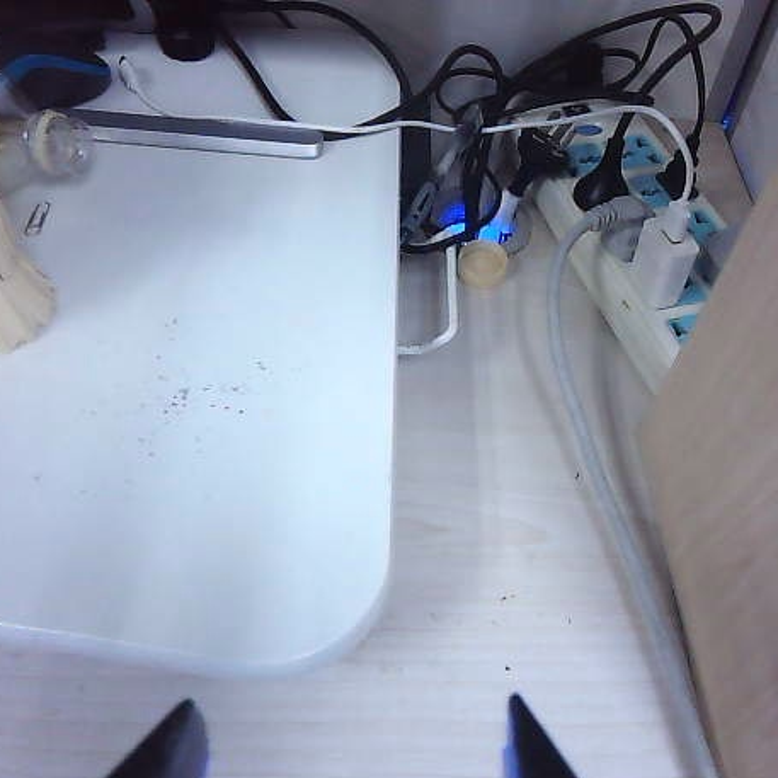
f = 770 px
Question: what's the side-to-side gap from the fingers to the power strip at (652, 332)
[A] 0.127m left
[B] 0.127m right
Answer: B

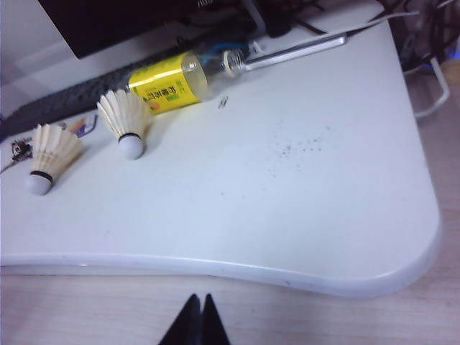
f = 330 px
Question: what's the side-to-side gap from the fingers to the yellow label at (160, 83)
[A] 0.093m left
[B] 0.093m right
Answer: A

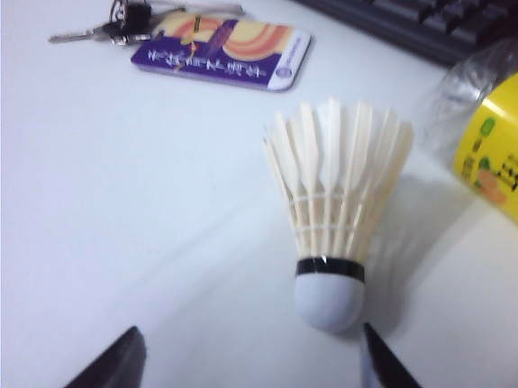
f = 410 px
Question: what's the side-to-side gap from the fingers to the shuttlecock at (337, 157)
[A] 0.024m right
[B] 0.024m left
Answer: A

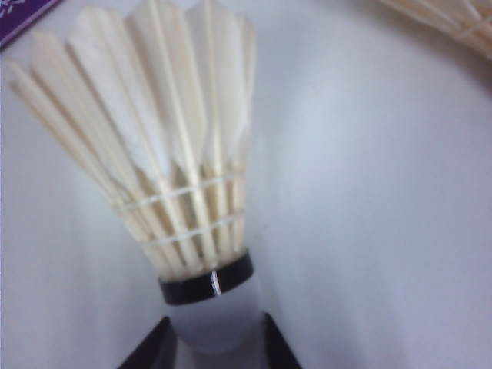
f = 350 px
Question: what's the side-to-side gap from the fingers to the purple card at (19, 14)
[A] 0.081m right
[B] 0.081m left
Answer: B

